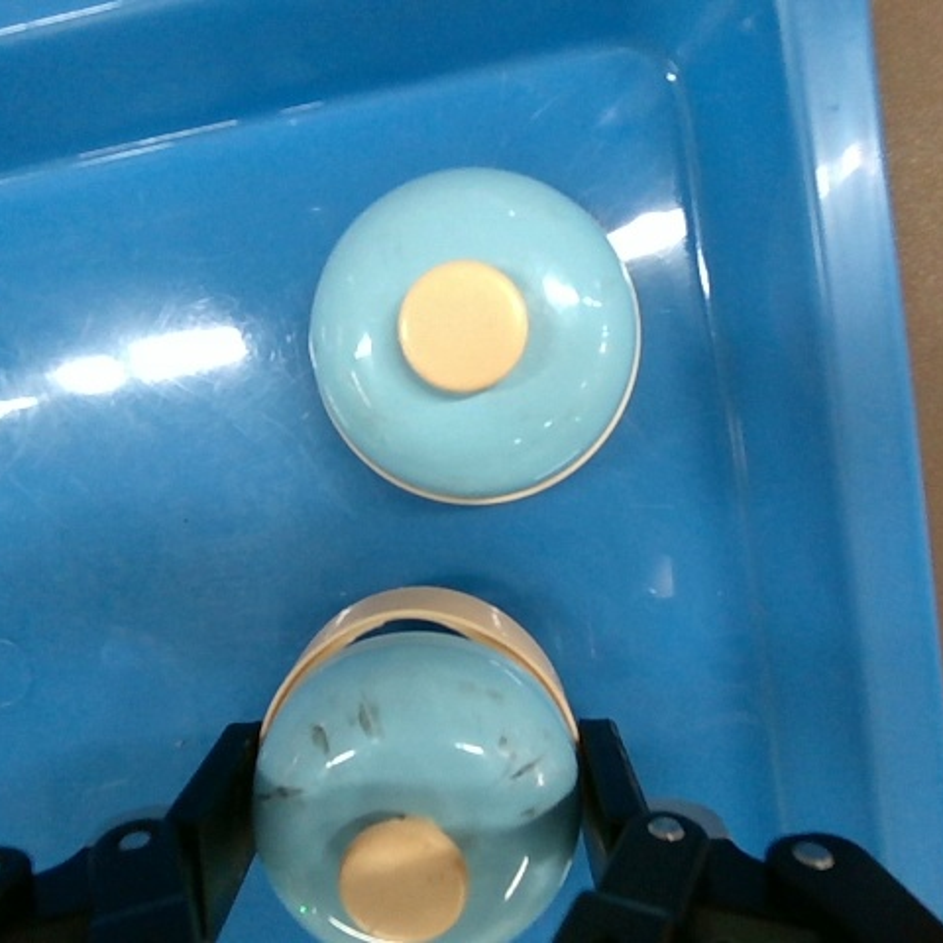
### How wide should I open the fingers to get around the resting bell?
That'd be about 2.2 inches.

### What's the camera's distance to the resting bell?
Somewhere near 4.5 inches.

